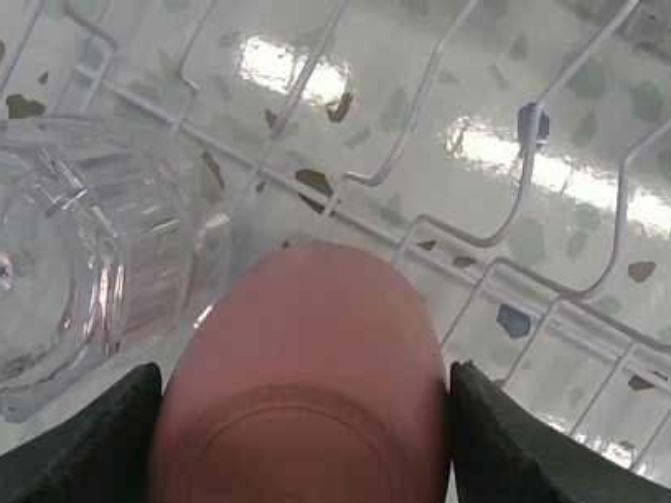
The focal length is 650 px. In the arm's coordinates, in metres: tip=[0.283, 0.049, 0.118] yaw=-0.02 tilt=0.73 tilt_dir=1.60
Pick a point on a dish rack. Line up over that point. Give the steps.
Dish rack: at (610, 235)
Spot straight below the gripper: (312, 375)
Error right in the picture ~ 0.107 m
Error up in the picture ~ 0.026 m
Picture right, in the arm's axes = (cos(yaw), sin(yaw)) = (cos(-0.02), sin(-0.02)) = (1.000, -0.020)
Picture up, in the arm's axes = (-sin(yaw), cos(yaw)) = (0.020, 1.000)
Move = error right * picture right + error up * picture up = 0.107 * (1.000, -0.020) + 0.026 * (0.020, 1.000) = (0.108, 0.024) m
Target = tip + move = (0.283, 0.049) + (0.108, 0.024) = (0.391, 0.073) m
Length of the move = sqrt(0.108**2 + 0.024**2) = 0.111 m
Already lined up (within 0.02 m)? 0.111 >= 0.02, so no
